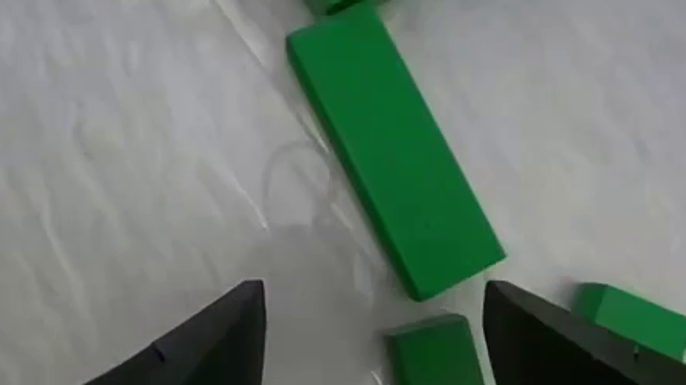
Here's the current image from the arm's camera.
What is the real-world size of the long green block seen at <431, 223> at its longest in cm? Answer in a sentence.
At full length, the long green block seen at <431, 223> measures close to 8.9 cm.
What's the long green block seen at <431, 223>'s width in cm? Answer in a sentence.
To fit around the long green block seen at <431, 223>, the fingers should spread 3.0 cm.
